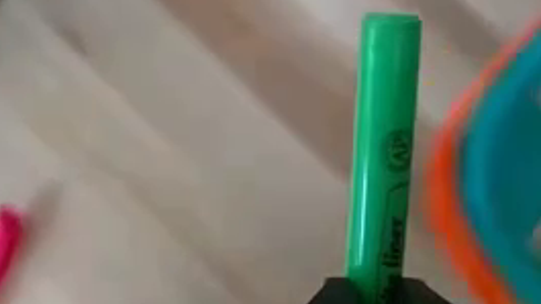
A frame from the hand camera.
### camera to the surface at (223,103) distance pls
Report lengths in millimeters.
Roughly 298 mm

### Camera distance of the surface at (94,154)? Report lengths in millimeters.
Roughly 317 mm

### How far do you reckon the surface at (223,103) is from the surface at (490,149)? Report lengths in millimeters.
Roughly 149 mm

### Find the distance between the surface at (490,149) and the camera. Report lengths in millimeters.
Roughly 173 mm

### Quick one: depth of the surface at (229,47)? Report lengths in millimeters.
Roughly 299 mm

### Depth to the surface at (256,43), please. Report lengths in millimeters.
Roughly 295 mm

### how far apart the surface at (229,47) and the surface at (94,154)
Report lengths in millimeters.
Roughly 81 mm

